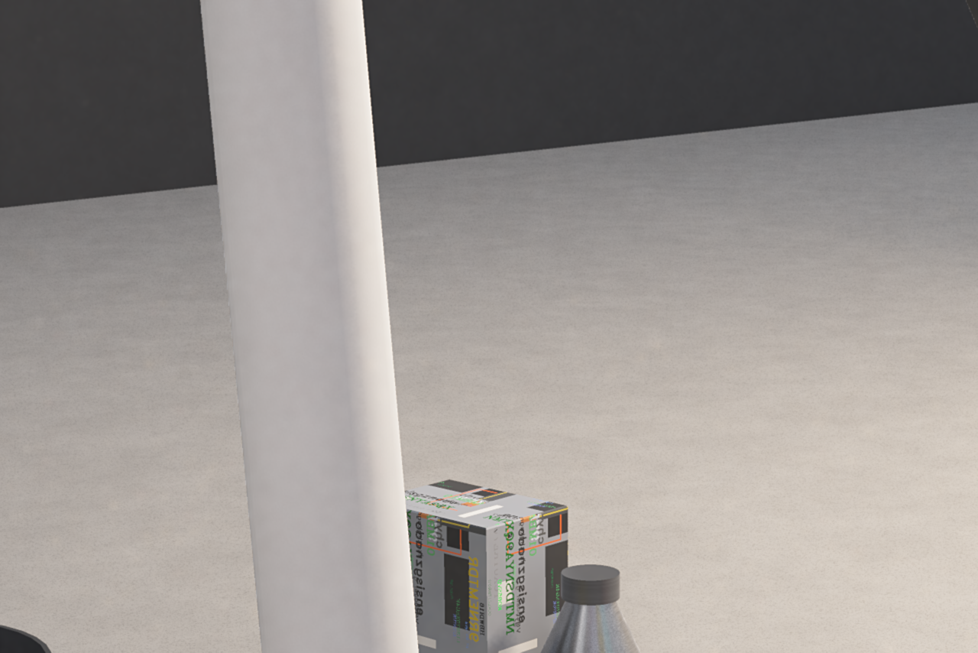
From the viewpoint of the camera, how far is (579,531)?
1854 millimetres

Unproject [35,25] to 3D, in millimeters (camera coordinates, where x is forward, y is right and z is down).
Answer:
(3825, -727, -482)

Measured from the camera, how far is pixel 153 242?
11.236ft

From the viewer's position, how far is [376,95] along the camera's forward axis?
4.330m

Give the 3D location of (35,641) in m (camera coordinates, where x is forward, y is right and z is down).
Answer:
(1.279, -0.243, 0.169)

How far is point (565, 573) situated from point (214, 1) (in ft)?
1.632

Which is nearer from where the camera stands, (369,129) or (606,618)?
(369,129)

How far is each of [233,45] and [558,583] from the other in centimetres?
52.6

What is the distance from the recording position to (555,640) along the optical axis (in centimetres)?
121.6

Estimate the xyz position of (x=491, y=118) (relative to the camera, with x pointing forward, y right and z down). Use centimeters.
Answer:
(453.2, 0.5, -39.4)

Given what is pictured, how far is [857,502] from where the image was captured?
1.933 meters

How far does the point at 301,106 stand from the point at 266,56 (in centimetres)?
2.0

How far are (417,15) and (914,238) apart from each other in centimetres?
129.4

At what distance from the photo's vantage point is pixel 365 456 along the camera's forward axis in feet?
2.657

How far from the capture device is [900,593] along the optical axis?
5.516 ft

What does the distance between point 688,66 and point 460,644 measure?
3747 millimetres

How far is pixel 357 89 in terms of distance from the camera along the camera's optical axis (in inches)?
31.74

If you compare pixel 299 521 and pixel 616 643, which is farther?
pixel 616 643

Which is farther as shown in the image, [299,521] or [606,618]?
[606,618]

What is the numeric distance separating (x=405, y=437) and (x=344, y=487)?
1.373m

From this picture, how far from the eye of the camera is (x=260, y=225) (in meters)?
0.799
